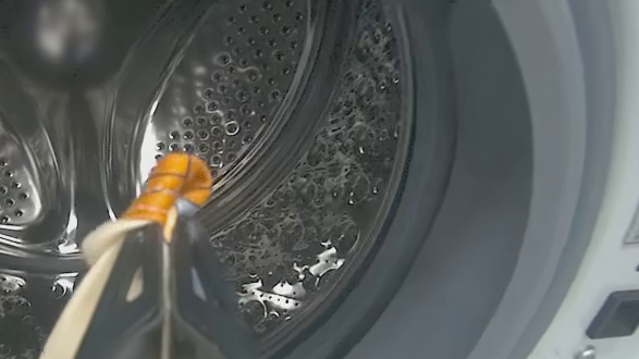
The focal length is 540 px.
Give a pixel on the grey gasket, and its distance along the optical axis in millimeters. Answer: (488, 152), 186 millimetres
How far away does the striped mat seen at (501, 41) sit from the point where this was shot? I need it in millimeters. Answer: I can't find the striped mat in this picture.
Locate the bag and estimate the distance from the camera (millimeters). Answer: This photo doesn't show any bag.
